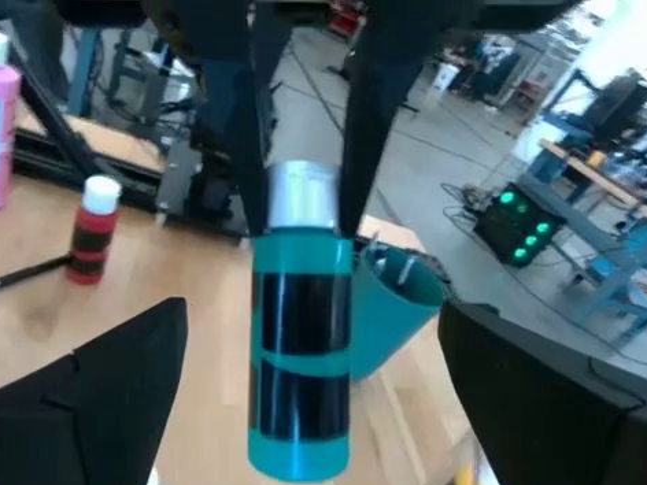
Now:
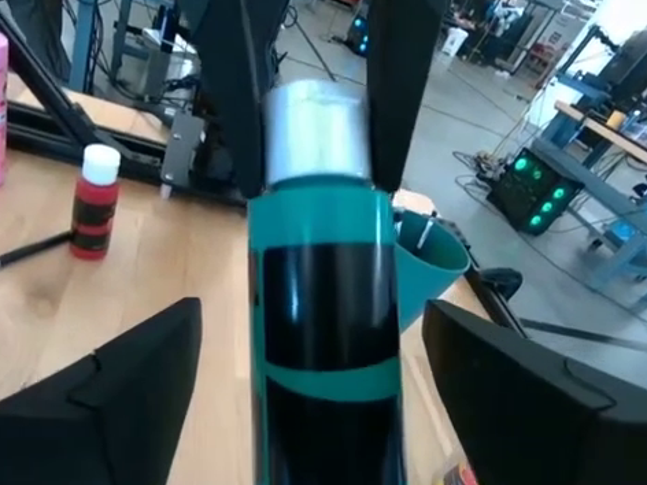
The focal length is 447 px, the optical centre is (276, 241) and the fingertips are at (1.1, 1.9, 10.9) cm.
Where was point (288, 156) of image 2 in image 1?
[283, 211]
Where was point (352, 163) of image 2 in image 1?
[325, 219]
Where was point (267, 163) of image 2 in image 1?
[269, 212]
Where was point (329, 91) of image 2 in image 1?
[314, 168]
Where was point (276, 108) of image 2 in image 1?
[277, 178]
